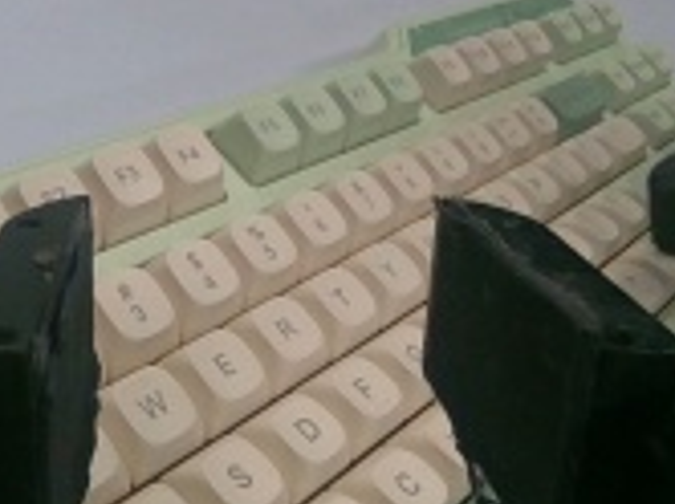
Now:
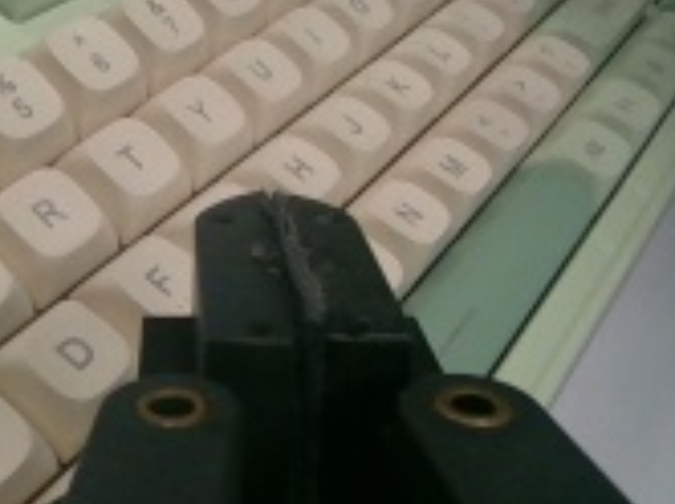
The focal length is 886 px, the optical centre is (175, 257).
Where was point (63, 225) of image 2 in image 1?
[296, 338]
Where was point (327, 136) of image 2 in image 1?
hidden
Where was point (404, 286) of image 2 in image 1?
hidden
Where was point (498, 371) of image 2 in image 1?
hidden
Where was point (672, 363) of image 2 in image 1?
out of view
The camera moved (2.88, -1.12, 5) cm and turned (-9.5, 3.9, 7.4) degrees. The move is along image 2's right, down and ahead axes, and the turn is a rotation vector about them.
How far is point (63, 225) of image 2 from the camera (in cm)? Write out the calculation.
Match in image 1: (296, 338)
Lens distortion: small
Without the rotation = (296, 338) rotated by (9.5, -3.9, -7.4) degrees = (235, 179)
Parallax in x = 235 - 63 = 172 px
Pixels from centre = 235 - 175 = 60 px
Depth = (focal length × move right - pixels from centre × move ahead) / parallax = (886 × 2.88 - 60 × 5) / 172 = (2551.68 - 300) / 172 = 2251.68 / 172 = 13.1 cm
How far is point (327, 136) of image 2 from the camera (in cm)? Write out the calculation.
Match in image 1: hidden, so can't triangulate
Depth by eye ≈ 16.2 cm
